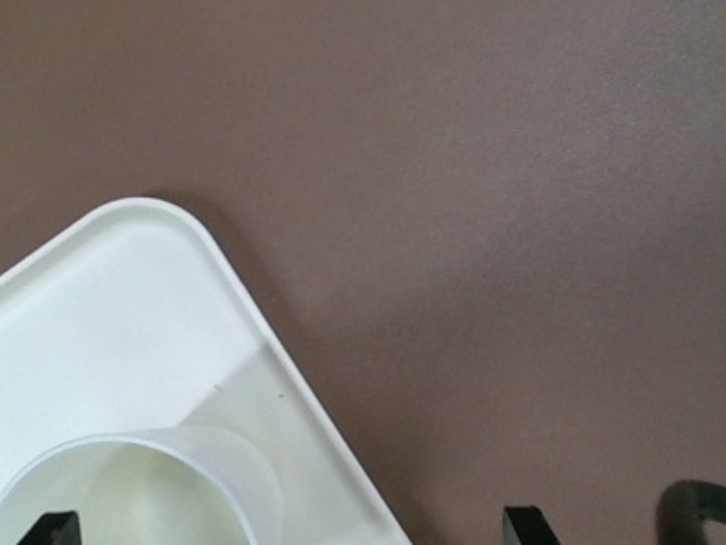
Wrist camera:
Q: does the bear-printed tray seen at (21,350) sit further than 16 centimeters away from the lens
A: Yes.
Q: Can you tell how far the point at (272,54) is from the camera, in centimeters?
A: 26.8 centimeters.
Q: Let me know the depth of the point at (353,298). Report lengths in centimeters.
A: 26.2 centimeters.
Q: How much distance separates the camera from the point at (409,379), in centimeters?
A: 26.0 centimeters.
